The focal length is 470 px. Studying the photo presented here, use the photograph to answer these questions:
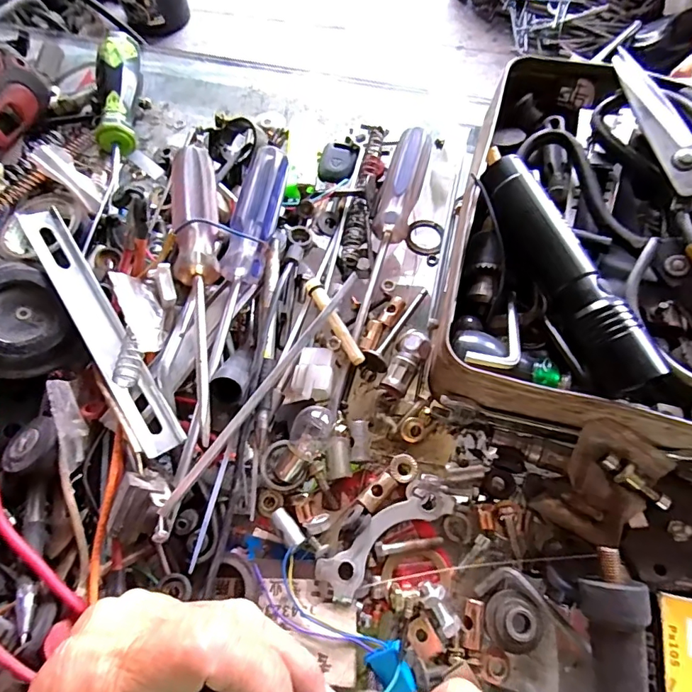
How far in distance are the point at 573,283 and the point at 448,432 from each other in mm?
107

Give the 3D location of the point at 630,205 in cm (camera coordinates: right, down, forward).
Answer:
(17.2, -8.5, 28.4)

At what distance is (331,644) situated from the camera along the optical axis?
0.753ft

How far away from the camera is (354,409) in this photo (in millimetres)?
286

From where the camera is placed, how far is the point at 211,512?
245 millimetres

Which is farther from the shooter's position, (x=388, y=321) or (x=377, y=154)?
(x=377, y=154)

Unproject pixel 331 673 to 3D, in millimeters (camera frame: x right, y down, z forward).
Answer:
(-7, 157, 225)

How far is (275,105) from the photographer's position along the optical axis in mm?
397

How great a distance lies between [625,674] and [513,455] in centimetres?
10.3

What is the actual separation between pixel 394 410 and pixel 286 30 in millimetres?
2305

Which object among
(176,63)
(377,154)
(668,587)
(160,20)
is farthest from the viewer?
(160,20)

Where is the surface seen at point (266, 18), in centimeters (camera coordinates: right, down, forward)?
(-35.8, -148.1, 212.2)

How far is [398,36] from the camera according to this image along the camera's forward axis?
80.96 inches

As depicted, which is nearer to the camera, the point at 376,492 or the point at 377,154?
the point at 376,492

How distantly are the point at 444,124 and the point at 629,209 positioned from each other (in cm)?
16.3

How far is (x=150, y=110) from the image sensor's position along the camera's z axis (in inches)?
15.50

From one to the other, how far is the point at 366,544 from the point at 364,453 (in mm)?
48

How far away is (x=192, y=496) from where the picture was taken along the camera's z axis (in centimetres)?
25.1

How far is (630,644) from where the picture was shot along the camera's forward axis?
20.3 cm

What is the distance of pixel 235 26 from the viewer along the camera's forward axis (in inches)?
81.74

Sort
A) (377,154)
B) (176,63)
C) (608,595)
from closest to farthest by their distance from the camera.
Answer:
(608,595), (377,154), (176,63)

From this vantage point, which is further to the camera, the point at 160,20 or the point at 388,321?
the point at 160,20

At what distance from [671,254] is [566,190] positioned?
75 millimetres
